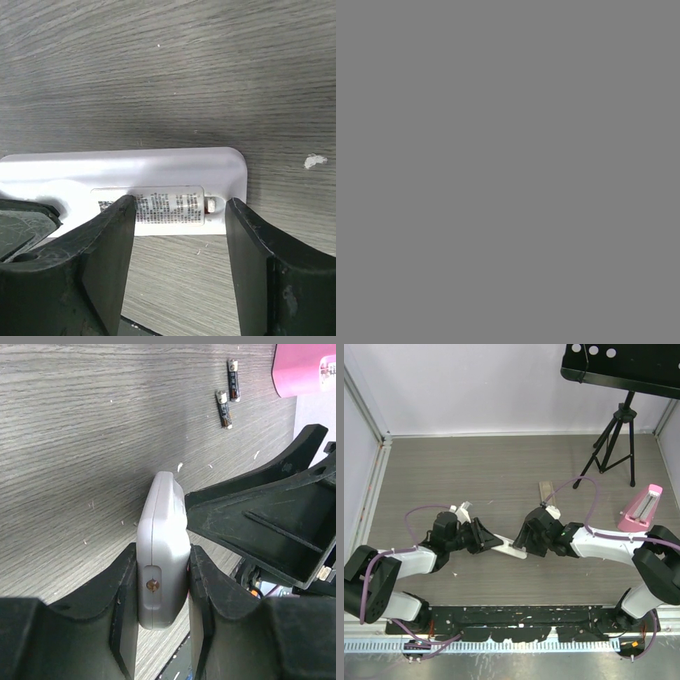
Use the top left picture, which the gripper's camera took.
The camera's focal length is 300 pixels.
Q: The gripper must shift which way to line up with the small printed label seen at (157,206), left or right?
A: I'm going with left.
